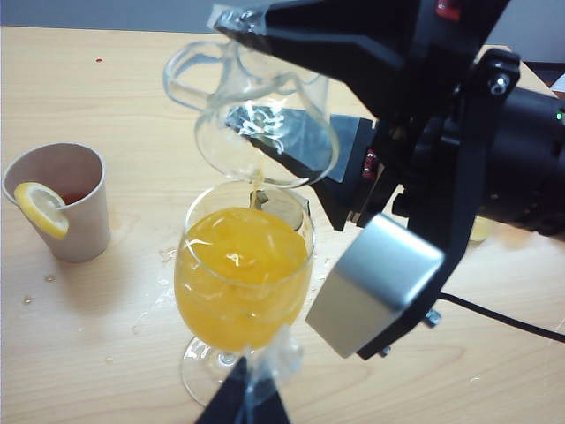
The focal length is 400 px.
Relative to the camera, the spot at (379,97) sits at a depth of 0.143 m.
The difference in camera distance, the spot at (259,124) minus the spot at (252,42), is 0.027 m.
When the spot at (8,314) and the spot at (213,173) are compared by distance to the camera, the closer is the spot at (8,314).
